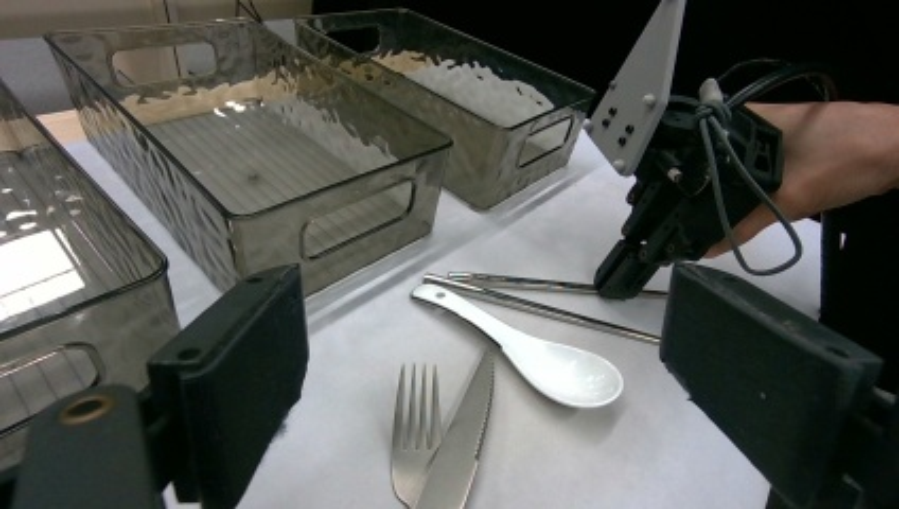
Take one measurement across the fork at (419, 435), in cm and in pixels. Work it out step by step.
Real span ≈ 2.4 cm
Edges: (393, 435), (442, 435)
Span in pixels = 442 − 393 = 49 px
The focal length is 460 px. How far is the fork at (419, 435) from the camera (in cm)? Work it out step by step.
Depth = focal length × real span / span in pixels = 460 × 2.4 / 49 = 22.5 cm
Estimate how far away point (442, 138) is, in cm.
30.4
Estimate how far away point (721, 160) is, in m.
0.223
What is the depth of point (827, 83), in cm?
25.0
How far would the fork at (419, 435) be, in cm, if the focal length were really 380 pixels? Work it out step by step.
Depth = focal length × real span / span in pixels = 380 × 2.4 / 49 = 18.6 cm
